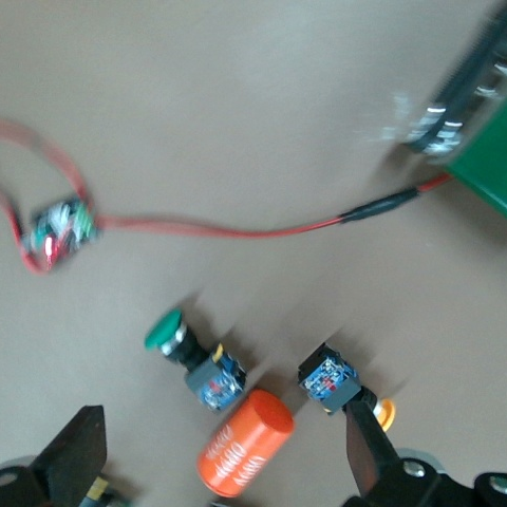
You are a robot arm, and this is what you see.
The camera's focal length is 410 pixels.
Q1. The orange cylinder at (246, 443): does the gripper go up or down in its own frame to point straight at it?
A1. Down

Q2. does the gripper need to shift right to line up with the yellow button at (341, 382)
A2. Yes

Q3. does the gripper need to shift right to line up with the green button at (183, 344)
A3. No

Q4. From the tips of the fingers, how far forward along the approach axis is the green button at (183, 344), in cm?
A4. ~15.5 cm

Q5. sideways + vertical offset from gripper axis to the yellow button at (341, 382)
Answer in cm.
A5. Right 7.8 cm / down 4.8 cm

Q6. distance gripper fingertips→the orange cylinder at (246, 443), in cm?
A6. ~18.0 cm

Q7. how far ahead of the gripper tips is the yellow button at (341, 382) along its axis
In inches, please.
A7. ~5.9 in

